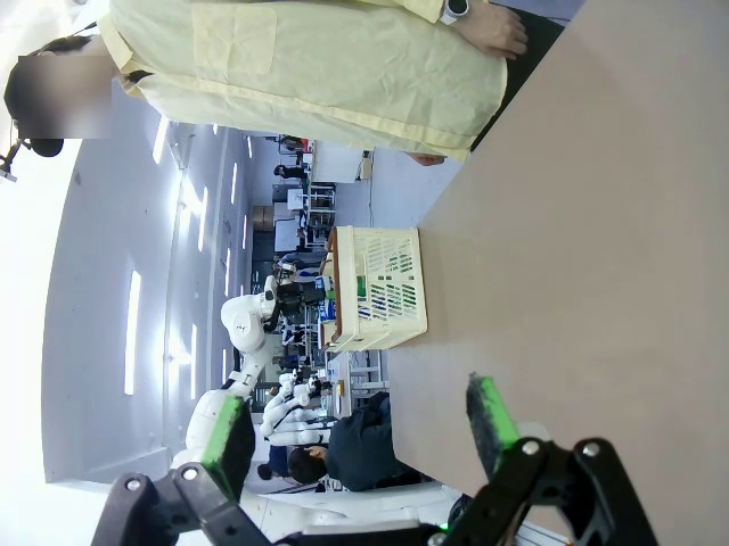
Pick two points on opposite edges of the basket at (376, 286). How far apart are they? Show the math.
Actual size ≈ 17.7 cm
Edges: (339, 288), (424, 290)
Apparent size = √((424 − 339)² + (290 − 288)²) = 85 px
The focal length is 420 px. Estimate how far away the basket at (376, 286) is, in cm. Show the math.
Depth = focal length × actual size ÷ apparent size = 420 × 17.7 ÷ 85 = 87.5 cm
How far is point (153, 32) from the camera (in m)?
0.47
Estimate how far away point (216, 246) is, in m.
4.66
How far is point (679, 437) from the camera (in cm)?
23.9
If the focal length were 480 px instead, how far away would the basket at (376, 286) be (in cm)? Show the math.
Depth = focal length × actual size ÷ apparent size = 480 × 17.7 ÷ 85 = 100.0 cm
